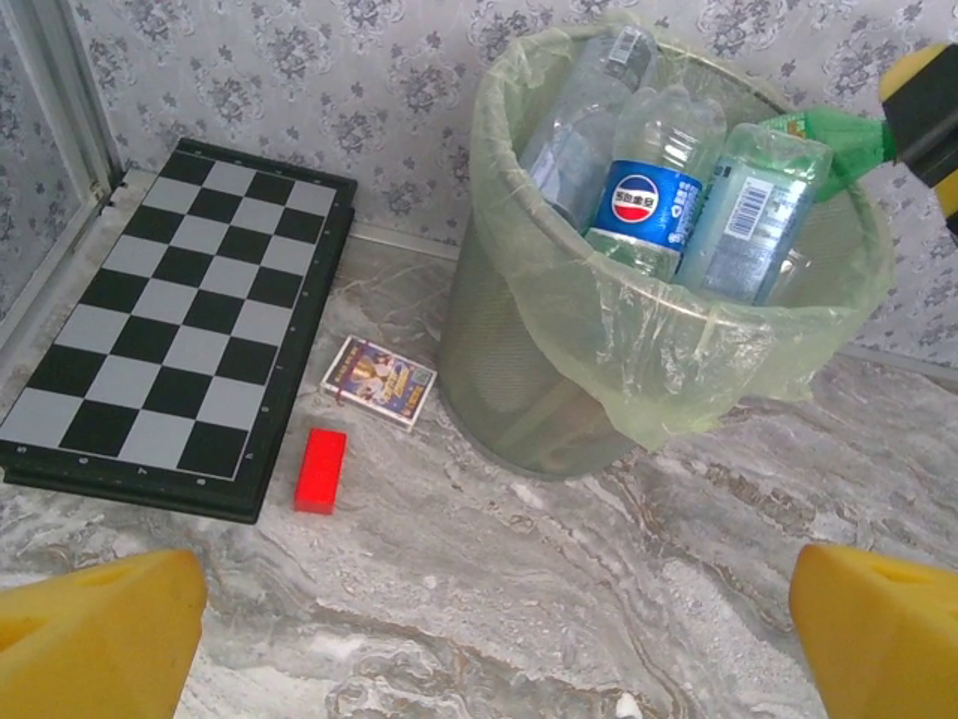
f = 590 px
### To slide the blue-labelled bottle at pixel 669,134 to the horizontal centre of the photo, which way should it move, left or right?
left

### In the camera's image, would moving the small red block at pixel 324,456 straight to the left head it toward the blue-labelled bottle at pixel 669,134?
no

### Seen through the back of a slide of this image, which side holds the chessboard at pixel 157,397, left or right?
right

